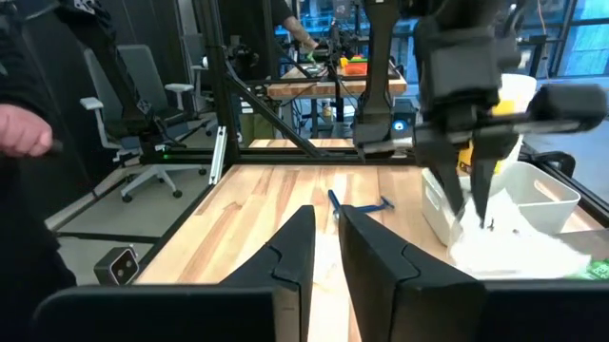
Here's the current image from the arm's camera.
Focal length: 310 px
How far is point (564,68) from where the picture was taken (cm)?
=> 398
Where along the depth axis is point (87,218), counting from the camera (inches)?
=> 85
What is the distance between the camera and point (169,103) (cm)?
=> 250
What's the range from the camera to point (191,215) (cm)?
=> 61
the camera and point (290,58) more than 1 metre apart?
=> Yes
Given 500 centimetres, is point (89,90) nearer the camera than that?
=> Yes
